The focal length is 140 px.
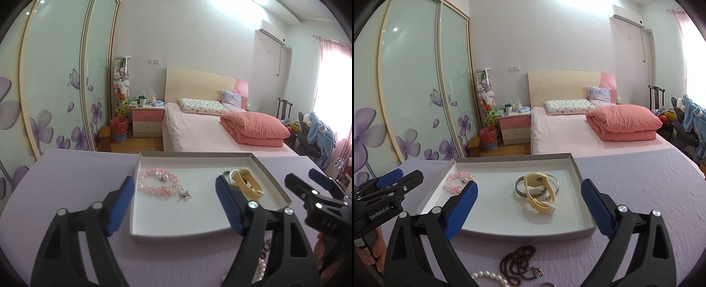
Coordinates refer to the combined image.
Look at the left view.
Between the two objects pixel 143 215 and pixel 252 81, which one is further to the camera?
pixel 252 81

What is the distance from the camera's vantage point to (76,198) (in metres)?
0.201

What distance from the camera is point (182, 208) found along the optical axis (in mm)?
228

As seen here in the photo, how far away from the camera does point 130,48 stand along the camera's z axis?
1580 mm

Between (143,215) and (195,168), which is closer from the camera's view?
(143,215)

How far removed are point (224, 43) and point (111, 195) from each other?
2.507 metres

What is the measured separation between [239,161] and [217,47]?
219.0 centimetres

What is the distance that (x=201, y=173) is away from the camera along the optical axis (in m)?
0.320

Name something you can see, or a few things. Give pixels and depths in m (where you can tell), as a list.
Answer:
- lilac cloth-covered table (66,176): 0.240 m
- pink bed (198,130): 1.295 m
- shallow white cardboard tray (269,177): 0.280 m
- plain silver metal bangle (230,176)
- pale yellow plastic wristwatch (249,184)

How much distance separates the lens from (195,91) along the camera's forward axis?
6.559 ft

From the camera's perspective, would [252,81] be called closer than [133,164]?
No

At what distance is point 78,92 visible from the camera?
0.990 meters

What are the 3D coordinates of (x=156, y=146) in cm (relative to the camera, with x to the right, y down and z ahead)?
(-25.6, 2.3, 179.3)

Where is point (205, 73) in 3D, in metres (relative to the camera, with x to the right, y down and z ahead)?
(0.477, -1.109, 1.890)

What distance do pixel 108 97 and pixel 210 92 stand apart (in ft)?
5.277

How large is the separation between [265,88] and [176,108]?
1985mm

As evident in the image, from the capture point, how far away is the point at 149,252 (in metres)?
0.148

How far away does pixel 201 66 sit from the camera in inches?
74.05
